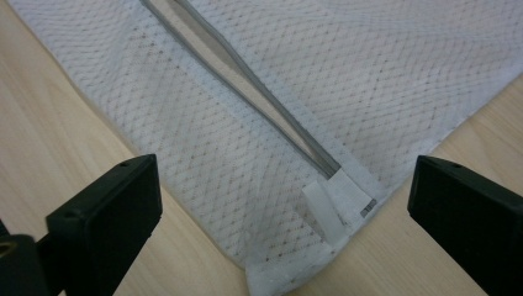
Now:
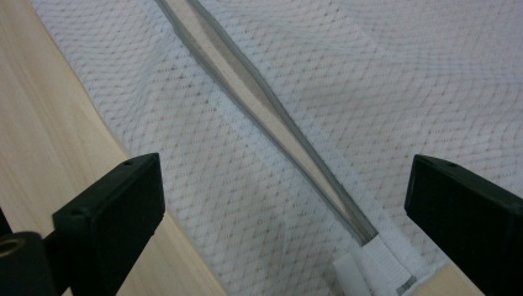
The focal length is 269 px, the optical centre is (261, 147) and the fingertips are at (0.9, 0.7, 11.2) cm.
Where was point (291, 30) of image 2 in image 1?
out of view
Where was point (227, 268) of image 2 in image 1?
[207, 209]
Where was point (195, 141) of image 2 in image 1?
[169, 100]
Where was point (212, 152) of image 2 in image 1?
[186, 110]
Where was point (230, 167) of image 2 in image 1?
[203, 123]
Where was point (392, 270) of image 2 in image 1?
[356, 197]
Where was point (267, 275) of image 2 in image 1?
[244, 214]
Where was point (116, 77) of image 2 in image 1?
[89, 49]
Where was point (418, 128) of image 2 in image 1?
[368, 77]
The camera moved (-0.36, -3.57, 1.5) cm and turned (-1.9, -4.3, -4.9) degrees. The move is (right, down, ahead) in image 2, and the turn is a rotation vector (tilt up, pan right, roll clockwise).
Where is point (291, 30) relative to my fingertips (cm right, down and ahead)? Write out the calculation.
In image 1: out of view, so can't triangulate
Depth: about 17.7 cm
Right of the camera = (x - centre x) * depth / focal length = (291 - 261) * 17.7 / 269 = 2.0 cm
Down from the camera = (y - centre y) * depth / focal length = (30 - 147) * 17.7 / 269 = -7.7 cm
Offset = (right, down, depth) - fingertips = (2.0, -7.7, 17.7) - (0.9, 0.7, 11.2) = (1.1, -8.4, 6.5) cm
Between the fingers? no
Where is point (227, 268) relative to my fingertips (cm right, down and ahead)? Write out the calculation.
In image 1: (207, 209)
Lens distortion: small
With the camera's turn undone = (207, 209) rotated by (1.9, 4.3, 4.9) degrees = (223, 195)
Disparity in y = 195 - 268 = -73 px
Pixels from centre = 195 - 147 = 48 px
Depth = (focal length * move down - pixels from centre * move ahead) / disparity = (269 * (-3.57) - 48 * 1.5) / (-73) = (-960.33 - 72) / (-73) = -1032.33 / (-73) = 14.1 cm
Right of the camera = (x - centre x) * depth / focal length = (227 - 261) * 14.1 / 269 = -1.8 cm
Down from the camera = (y - centre y) * depth / focal length = (268 - 147) * 14.1 / 269 = 6.3 cm
Offset = (right, down, depth) - fingertips = (-1.8, 6.3, 14.1) - (0.9, 0.7, 11.2) = (-2.7, 5.6, 2.9) cm
Between the fingers? no
